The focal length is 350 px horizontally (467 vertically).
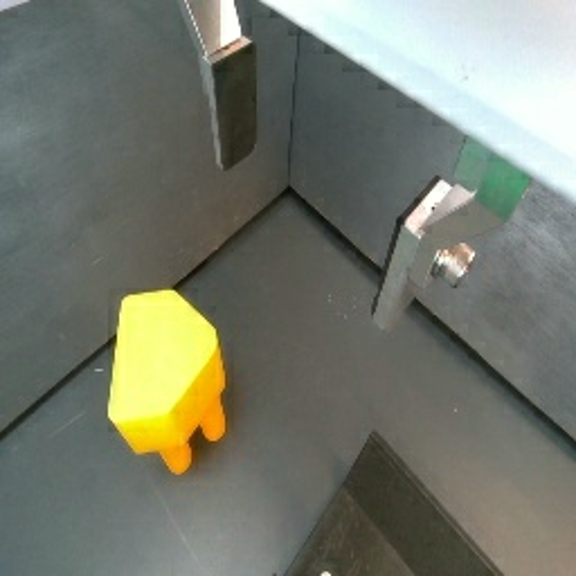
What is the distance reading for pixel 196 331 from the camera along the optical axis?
8.32 inches

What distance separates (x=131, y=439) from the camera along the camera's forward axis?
19.9 cm

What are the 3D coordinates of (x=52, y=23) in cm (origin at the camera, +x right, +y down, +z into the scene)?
(-18.6, -16.3, 28.4)

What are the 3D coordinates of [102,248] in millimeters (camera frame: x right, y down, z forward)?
(-158, -28, 309)

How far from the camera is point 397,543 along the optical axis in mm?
239

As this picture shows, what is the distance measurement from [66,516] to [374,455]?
22.7 cm

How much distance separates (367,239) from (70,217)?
0.274 meters

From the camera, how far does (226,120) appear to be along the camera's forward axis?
152 mm

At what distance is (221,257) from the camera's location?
1.216 feet

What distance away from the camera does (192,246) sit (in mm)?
353

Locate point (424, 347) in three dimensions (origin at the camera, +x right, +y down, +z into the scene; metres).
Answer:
(0.131, 0.039, 0.322)

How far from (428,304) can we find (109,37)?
33.9cm

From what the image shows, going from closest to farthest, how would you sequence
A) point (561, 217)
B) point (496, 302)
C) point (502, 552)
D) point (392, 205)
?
1. point (502, 552)
2. point (561, 217)
3. point (496, 302)
4. point (392, 205)

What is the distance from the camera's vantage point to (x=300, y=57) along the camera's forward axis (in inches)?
15.60

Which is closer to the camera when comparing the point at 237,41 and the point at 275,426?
the point at 237,41

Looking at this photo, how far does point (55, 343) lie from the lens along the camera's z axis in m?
0.293

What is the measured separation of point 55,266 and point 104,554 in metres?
0.173

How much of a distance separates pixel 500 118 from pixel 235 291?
30.1 centimetres

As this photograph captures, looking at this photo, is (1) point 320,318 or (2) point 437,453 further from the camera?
(1) point 320,318

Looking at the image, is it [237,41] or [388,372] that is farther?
[388,372]

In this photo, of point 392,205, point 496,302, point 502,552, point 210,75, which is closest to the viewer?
point 210,75

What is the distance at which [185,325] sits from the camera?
21.3 centimetres

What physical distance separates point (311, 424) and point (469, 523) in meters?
0.126
